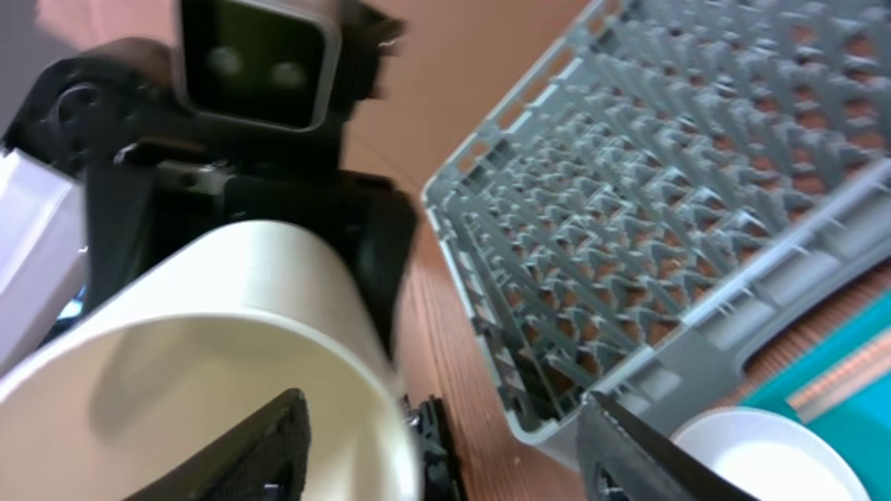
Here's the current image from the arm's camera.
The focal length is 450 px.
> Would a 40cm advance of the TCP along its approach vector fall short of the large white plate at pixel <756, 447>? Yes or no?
No
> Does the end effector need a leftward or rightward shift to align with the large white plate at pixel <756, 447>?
Right
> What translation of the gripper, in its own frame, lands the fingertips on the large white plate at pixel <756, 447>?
Right: 23.1cm, down: 19.9cm, forward: 16.9cm
